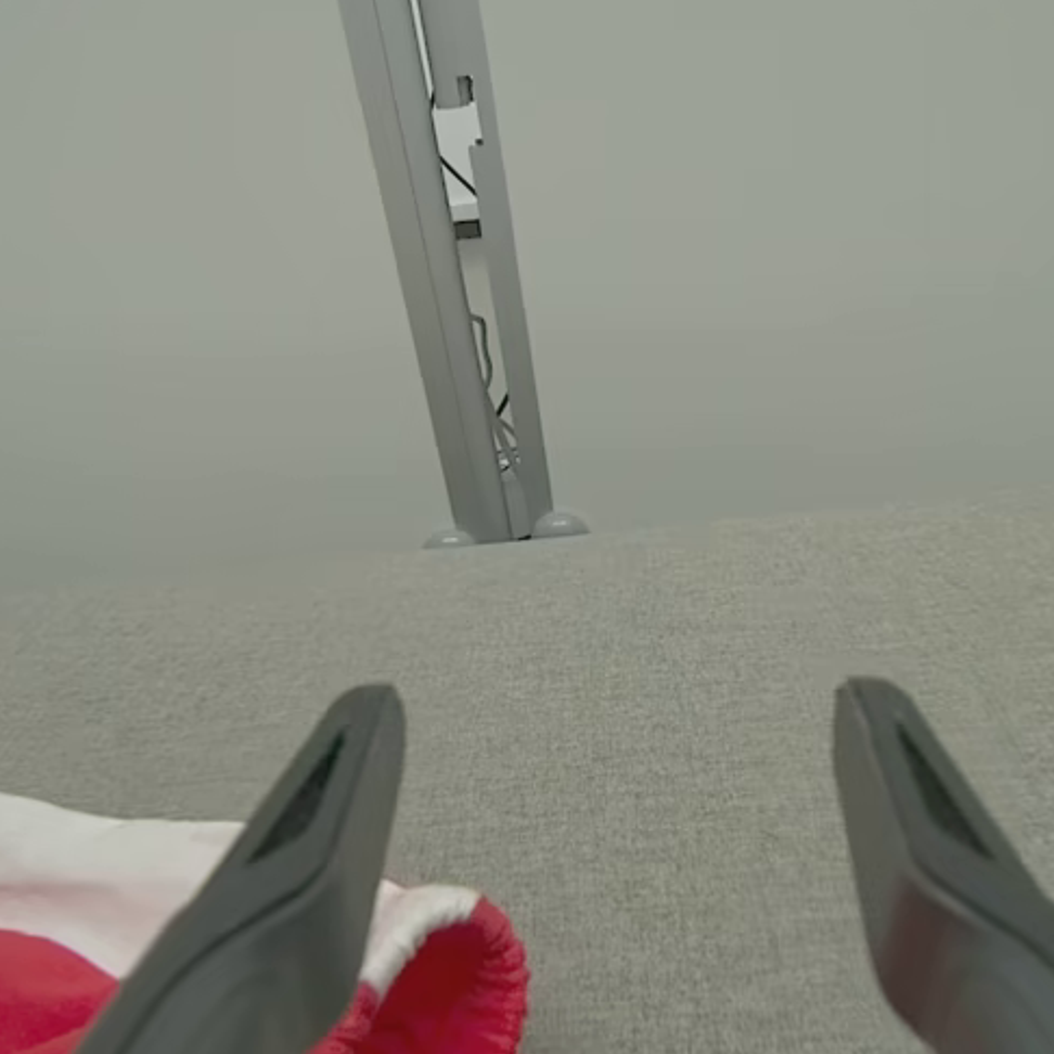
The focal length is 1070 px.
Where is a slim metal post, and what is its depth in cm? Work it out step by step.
Pixel: (432, 187)
Edges: (371, 154), (497, 131)
Apparent size = √((497 − 371)² + (154 − 131)²) = 128 px
Actual size ≈ 7.1 cm
Depth = focal length × actual size ÷ apparent size = 1070 × 7.1 ÷ 128 = 59.4 cm
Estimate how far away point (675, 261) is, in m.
0.63
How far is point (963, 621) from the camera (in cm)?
30.7
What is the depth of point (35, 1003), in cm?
19.3
